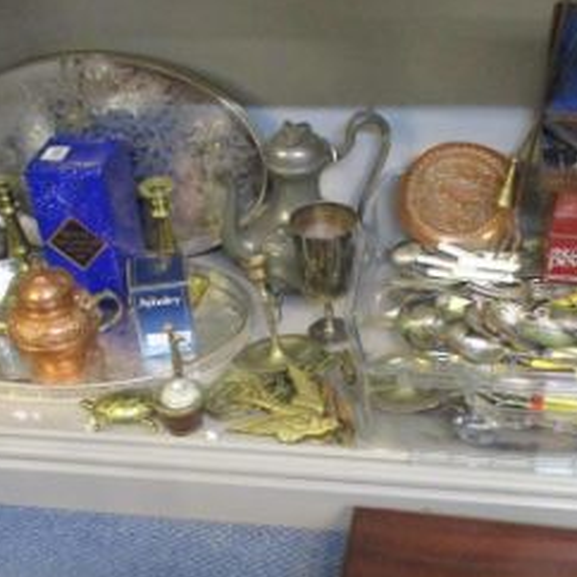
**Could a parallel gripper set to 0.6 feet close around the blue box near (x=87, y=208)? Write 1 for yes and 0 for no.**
1

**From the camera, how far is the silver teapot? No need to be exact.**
about 6 feet

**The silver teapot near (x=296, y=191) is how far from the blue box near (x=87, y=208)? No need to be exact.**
about 1 foot

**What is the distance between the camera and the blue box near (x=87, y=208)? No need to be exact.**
about 6 feet

